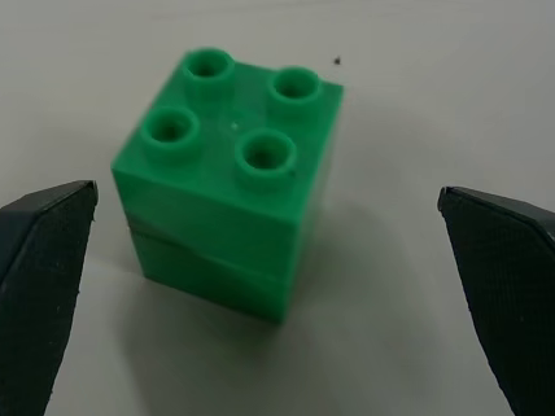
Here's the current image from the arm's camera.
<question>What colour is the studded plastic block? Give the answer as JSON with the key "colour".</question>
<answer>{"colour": "green"}</answer>
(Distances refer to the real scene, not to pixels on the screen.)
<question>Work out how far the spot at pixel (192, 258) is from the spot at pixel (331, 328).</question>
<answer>About 1.3 in.</answer>
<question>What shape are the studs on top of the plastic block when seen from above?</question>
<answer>The studs are round with hollow centres.</answer>
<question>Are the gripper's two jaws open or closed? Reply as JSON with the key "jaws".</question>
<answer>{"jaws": "open"}</answer>
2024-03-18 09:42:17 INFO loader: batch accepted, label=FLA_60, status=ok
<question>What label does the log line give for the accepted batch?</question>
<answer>The label for the accepted batch is FLA_60.</answer>
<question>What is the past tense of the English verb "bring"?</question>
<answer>Brought</answer>
